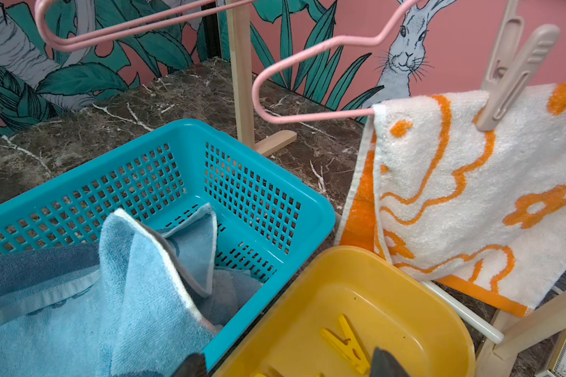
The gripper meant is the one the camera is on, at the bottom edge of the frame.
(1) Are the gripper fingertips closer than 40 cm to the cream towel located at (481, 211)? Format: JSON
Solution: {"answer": true}
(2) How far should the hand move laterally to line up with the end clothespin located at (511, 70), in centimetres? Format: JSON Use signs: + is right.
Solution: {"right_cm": 12.8}
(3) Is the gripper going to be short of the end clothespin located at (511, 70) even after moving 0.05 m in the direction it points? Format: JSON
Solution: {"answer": true}
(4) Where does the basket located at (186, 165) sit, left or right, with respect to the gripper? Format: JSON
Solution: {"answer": "left"}
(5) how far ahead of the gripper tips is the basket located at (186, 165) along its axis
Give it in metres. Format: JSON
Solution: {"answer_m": 0.324}
